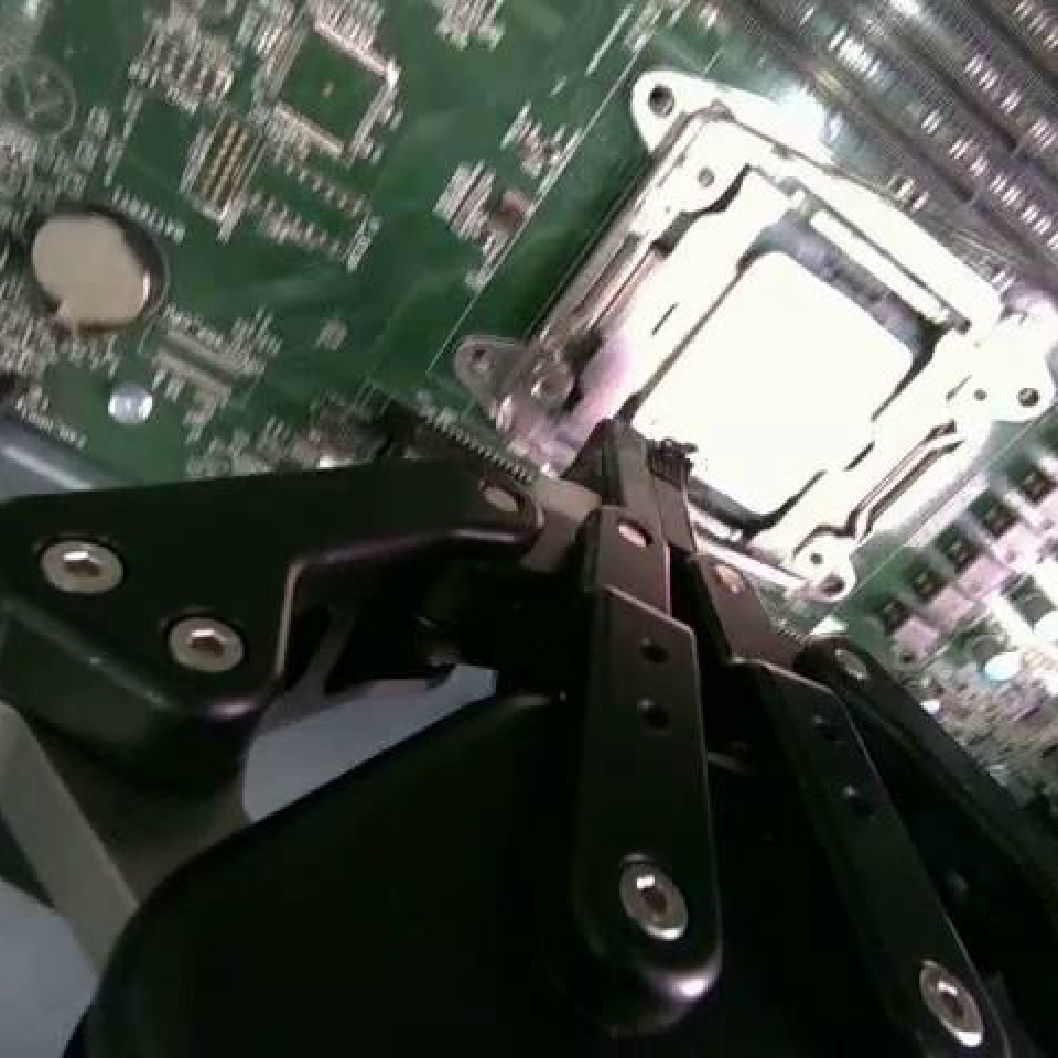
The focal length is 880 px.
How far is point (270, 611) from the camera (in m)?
0.078
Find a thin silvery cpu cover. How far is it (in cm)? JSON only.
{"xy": [898, 261], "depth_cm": 15.6}
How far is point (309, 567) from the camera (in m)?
0.087
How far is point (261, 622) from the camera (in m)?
0.077
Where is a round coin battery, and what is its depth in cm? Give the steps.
Location: (95, 261)
Endpoints: (43, 290), (149, 241)
Apparent size = √((149 − 43)² + (290 − 241)²) = 117 px
Real size ≈ 2.1 cm
Depth = focal length × real size ÷ apparent size = 880 × 2.1 ÷ 117 = 15.8 cm
